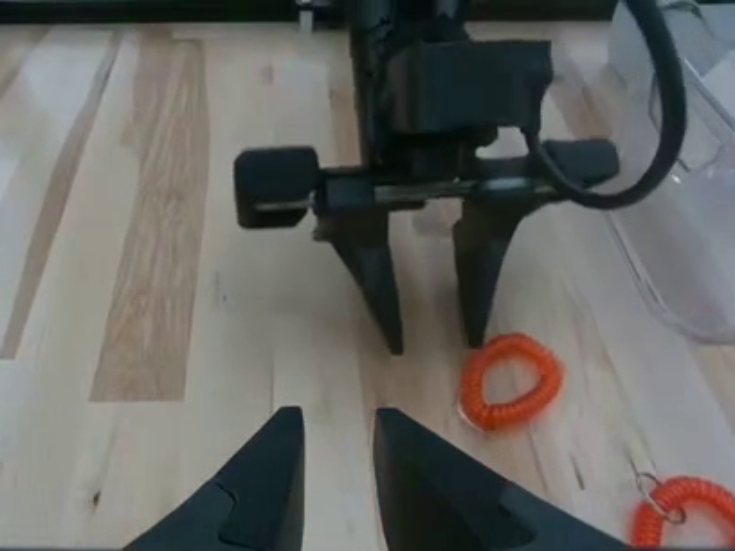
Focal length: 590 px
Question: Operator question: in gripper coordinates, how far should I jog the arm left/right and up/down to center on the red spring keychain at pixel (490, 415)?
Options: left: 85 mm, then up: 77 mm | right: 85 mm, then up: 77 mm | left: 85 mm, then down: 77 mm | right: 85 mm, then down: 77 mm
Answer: right: 85 mm, then down: 77 mm

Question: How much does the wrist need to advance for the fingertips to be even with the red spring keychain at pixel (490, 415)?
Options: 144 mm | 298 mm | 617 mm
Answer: 144 mm

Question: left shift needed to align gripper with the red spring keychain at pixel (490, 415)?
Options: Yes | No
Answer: No

